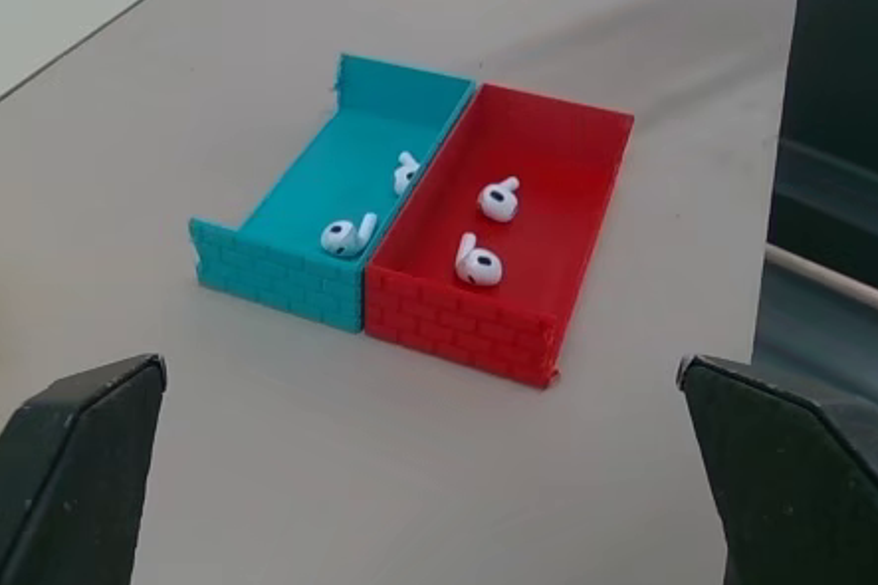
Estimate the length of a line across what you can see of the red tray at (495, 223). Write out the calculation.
Actual size ≈ 7.9 cm
Edges: (411, 198), (591, 253)
Apparent size = sqrt((591 - 411)^2 + (253 - 198)^2) = 188 px
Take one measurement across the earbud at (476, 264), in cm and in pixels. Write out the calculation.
Actual size ≈ 2.1 cm
Edges: (459, 249), (497, 284)
Apparent size = sqrt((497 - 459)^2 + (284 - 249)^2) = 52 px
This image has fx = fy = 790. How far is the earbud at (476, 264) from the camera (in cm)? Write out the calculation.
Depth = focal length * actual size / apparent size = 790 * 2.1 / 52 = 31.9 cm
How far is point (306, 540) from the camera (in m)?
0.238
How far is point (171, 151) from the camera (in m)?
0.380
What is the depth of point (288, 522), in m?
0.242
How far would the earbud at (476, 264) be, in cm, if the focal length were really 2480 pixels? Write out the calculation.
Depth = focal length * actual size / apparent size = 2480 * 2.1 / 52 = 100.2 cm
